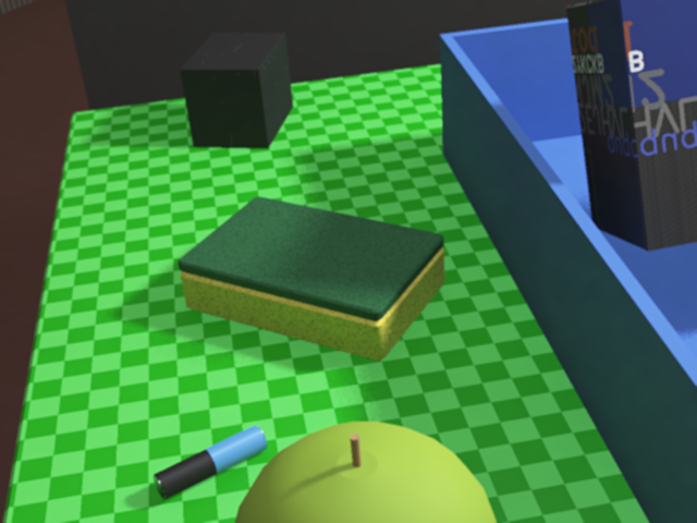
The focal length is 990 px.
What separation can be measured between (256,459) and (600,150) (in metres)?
0.197

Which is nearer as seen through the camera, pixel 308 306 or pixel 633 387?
pixel 633 387

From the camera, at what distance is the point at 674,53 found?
15.21 inches

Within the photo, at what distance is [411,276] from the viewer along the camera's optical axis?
0.440 metres

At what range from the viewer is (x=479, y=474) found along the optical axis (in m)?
0.371

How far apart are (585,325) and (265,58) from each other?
1.009 feet

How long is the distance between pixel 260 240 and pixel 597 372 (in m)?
0.175

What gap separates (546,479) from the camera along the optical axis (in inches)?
14.42

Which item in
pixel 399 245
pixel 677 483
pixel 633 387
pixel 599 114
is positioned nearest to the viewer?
pixel 677 483

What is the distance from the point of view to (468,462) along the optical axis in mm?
377

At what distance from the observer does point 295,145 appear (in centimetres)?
62.6

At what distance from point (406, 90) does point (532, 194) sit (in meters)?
0.278

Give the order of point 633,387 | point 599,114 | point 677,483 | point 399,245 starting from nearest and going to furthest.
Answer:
point 677,483, point 633,387, point 599,114, point 399,245

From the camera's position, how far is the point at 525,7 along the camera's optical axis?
0.900m

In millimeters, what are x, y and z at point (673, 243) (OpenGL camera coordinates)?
(131, 7, -401)

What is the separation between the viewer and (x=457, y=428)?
393 millimetres

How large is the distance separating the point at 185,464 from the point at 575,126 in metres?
0.340

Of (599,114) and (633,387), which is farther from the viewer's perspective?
(599,114)

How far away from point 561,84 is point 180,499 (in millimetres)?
342

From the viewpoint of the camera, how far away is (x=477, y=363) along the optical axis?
0.427m

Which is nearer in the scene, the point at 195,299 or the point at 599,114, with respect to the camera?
the point at 599,114

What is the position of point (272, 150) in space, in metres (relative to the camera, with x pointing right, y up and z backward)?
(-0.047, 0.069, -0.622)

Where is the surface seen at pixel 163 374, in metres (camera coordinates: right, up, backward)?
(-0.081, -0.050, -0.437)
